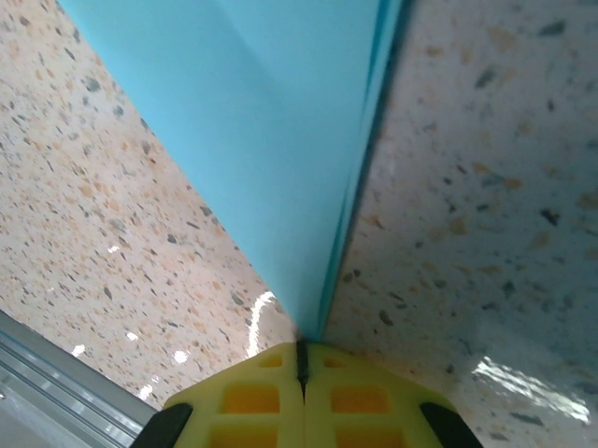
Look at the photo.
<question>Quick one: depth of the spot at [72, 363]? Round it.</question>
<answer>Roughly 18 cm.</answer>
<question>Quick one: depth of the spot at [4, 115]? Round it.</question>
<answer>Roughly 10 cm.</answer>
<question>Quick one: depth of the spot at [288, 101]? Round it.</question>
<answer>Roughly 6 cm.</answer>
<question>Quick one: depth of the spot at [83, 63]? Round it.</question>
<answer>Roughly 8 cm.</answer>
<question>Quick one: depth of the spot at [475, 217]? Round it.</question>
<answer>Roughly 6 cm.</answer>
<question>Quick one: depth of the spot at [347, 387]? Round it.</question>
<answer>Roughly 7 cm.</answer>
